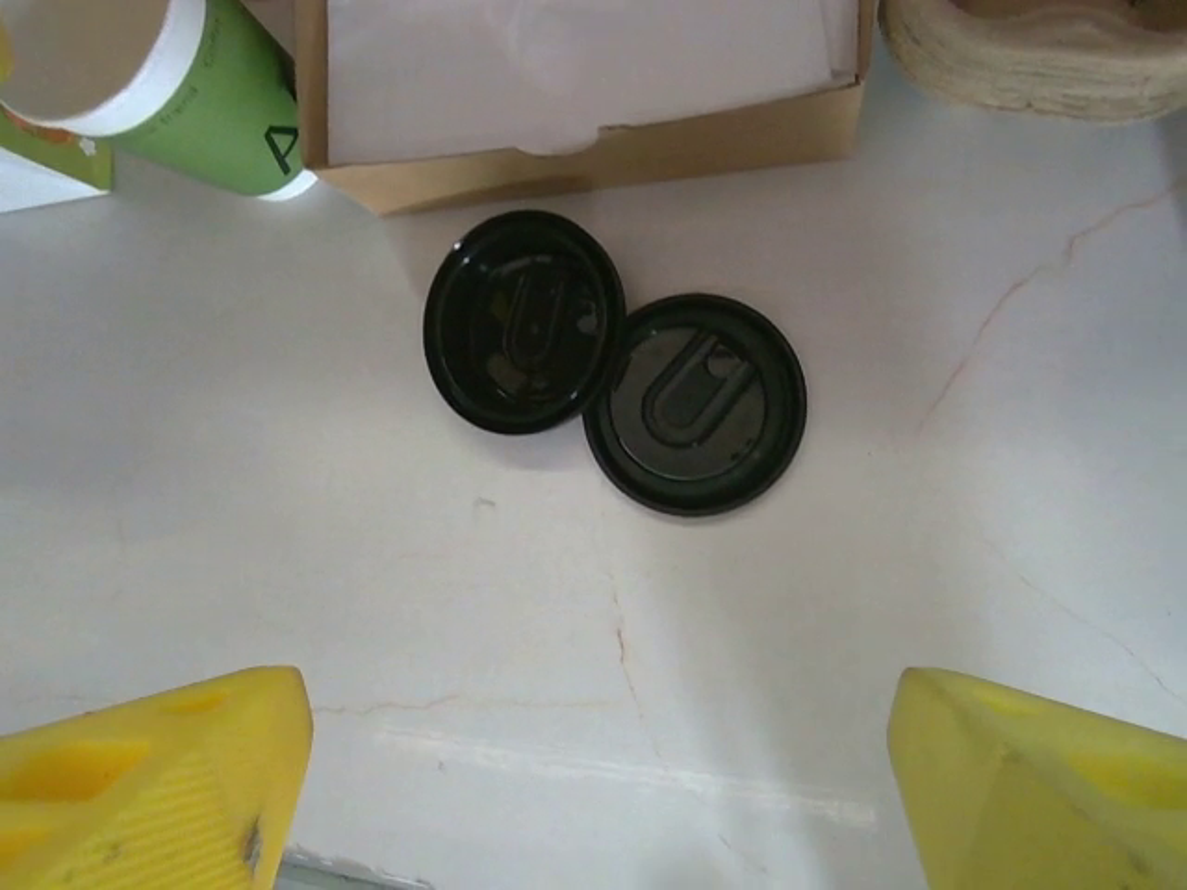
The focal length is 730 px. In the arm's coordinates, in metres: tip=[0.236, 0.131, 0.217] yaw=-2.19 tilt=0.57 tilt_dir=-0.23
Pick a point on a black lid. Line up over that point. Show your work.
Black lid: pixel (694, 431)
Going straight down, the gripper lands at: (717, 560)
Offset right in the image ≈ -0.008 m
Offset up in the image ≈ 0.051 m
Image right, in the arm's axes = (cos(yaw), sin(yaw)) = (cos(-2.19), sin(-2.19)) = (-0.580, -0.814)
Image up, in the arm's axes = (-sin(yaw), cos(yaw)) = (0.814, -0.580)
Move = offset right × image right + offset up × image up = -0.008 × (-0.580, -0.814) + 0.051 × (0.814, -0.580) = (0.046, -0.023) m
New position = tip + move = (0.236, 0.131) + (0.046, -0.023) = (0.282, 0.108) m
Length of the move = √(0.046² + (-0.023)²) = 0.051 m
Lined up already (within 0.02 m)? 0.051 ≥ 0.02, so no
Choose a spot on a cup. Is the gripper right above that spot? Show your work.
Cup: pixel (182, 82)
Going straight down, the gripper lands at: (717, 560)
Offset right in the image ≈ -0.177 m
Offset up in the image ≈ 0.167 m
Image right, in the arm's axes = (cos(yaw), sin(yaw)) = (cos(-2.19), sin(-2.19)) = (-0.580, -0.814)
Image up, in the arm's axes = (-sin(yaw), cos(yaw)) = (0.814, -0.580)
Move = offset right × image right + offset up × image up = -0.177 × (-0.580, -0.814) + 0.167 × (0.814, -0.580) = (0.239, 0.047) m
New position = tip + move = (0.236, 0.131) + (0.239, 0.047) = (0.475, 0.178) m
Length of the move = √(0.239² + 0.047²) = 0.244 m
Lined up (within 0.02 m)? 0.244 ≥ 0.02, so no
